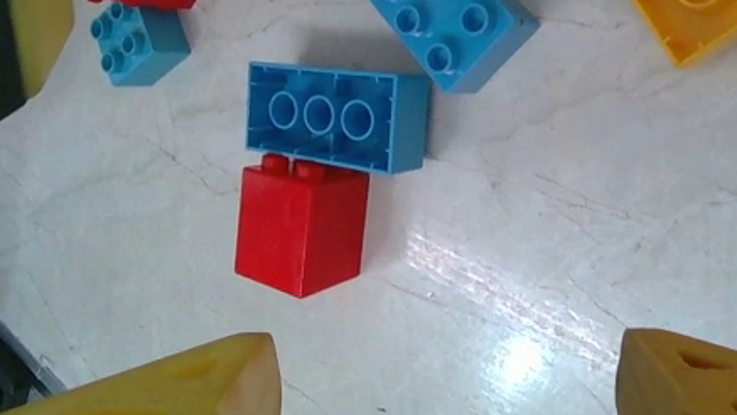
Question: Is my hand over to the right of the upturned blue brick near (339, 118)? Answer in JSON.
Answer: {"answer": true}

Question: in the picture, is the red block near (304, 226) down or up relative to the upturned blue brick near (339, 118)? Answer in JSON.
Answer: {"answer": "down"}

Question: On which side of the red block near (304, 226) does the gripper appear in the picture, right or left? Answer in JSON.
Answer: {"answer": "right"}

